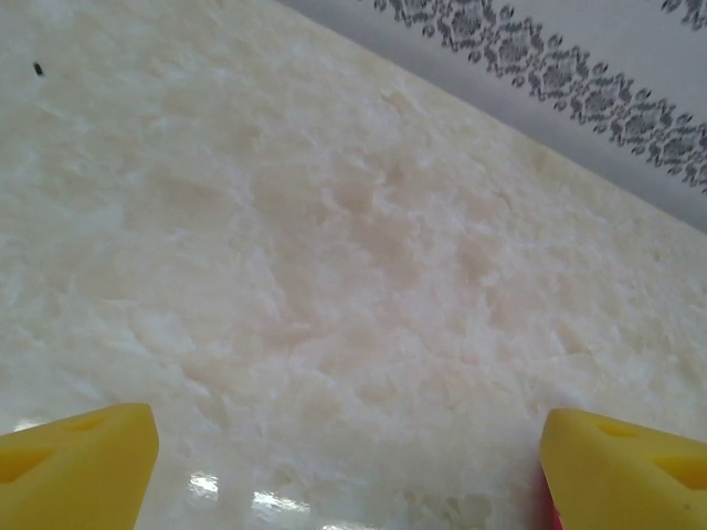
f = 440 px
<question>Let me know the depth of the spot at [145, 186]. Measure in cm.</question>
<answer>Maybe 33.7 centimetres.</answer>
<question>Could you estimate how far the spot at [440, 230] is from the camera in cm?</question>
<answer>The camera is 42.1 centimetres from the spot at [440, 230].</answer>
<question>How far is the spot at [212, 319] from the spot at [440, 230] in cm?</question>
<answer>Somewhere around 22.8 centimetres.</answer>
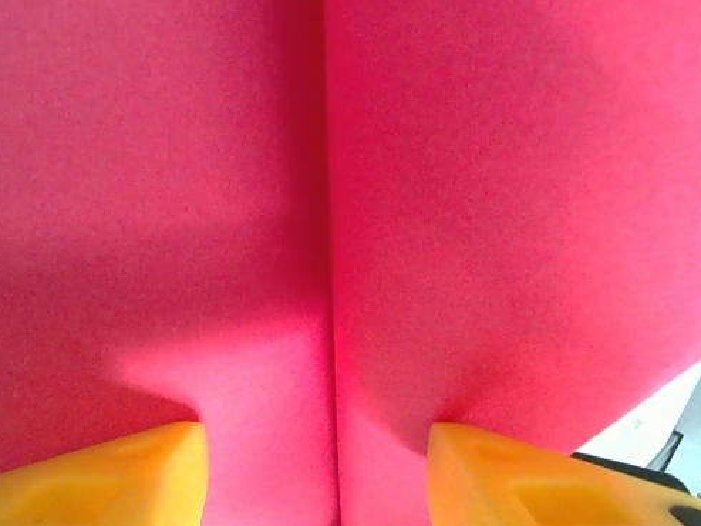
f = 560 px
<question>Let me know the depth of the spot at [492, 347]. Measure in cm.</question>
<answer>Maybe 9.1 centimetres.</answer>
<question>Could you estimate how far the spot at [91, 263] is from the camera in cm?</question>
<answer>The camera is 6.5 centimetres from the spot at [91, 263].</answer>
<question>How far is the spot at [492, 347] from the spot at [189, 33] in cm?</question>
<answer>Somewhere around 6.4 centimetres.</answer>
